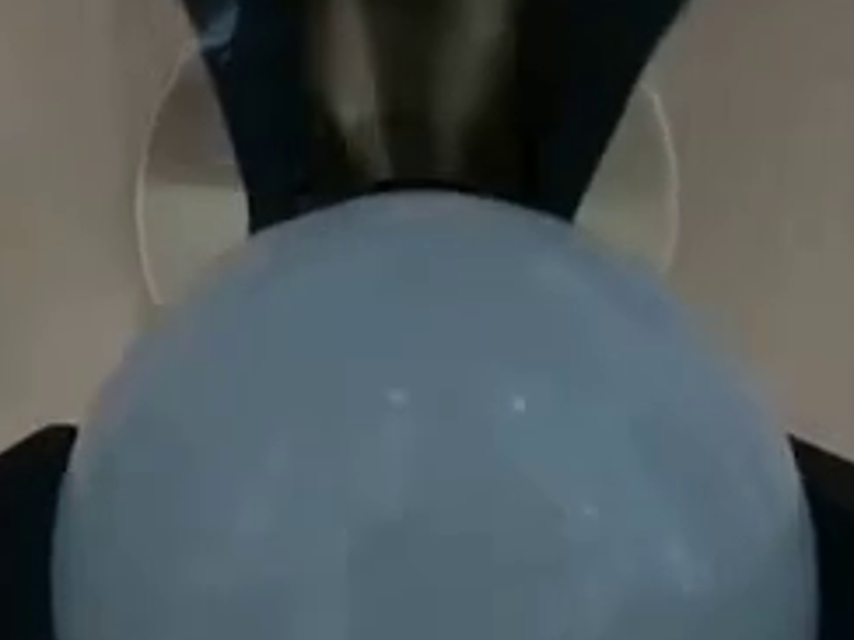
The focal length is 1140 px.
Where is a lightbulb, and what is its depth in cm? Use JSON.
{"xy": [442, 606], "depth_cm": 7.6}
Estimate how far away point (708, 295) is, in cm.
27.3
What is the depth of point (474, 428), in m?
0.078
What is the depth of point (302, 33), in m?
0.168
